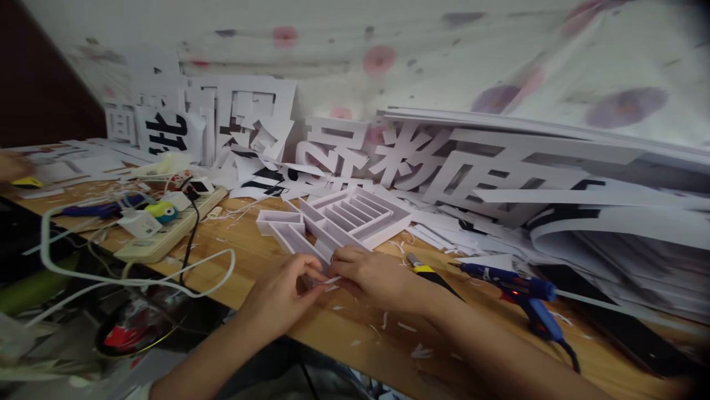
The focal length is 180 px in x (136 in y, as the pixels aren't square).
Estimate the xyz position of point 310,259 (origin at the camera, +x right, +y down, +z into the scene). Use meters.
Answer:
(-0.054, 0.095, 0.209)

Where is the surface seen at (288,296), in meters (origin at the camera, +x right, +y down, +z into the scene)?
(-0.070, 0.135, 0.178)

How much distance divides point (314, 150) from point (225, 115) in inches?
14.18

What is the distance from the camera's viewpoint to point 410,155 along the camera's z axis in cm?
53.9

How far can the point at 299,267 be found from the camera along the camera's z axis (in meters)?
0.196

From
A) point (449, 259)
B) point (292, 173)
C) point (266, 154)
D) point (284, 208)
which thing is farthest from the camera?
point (292, 173)

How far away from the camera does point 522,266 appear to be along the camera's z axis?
387 mm

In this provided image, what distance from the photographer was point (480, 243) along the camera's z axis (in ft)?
1.377

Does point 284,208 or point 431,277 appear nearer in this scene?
point 431,277

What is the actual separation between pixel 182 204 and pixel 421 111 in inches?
23.85

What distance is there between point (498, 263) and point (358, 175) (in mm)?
504

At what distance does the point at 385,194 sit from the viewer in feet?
1.911

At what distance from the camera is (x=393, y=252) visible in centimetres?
37.2

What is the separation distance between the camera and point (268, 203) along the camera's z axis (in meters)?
0.464

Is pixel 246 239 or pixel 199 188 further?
pixel 199 188

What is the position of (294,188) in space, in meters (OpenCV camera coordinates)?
(-0.195, -0.049, 0.541)

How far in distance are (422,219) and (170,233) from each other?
551 millimetres

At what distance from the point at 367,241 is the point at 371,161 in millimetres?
421

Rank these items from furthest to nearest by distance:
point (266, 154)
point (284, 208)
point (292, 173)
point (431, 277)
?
point (292, 173)
point (266, 154)
point (284, 208)
point (431, 277)

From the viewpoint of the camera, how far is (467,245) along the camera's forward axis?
1.357 feet

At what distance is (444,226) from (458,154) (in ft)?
0.738

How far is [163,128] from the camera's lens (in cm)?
59.0

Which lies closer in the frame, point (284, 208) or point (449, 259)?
point (449, 259)
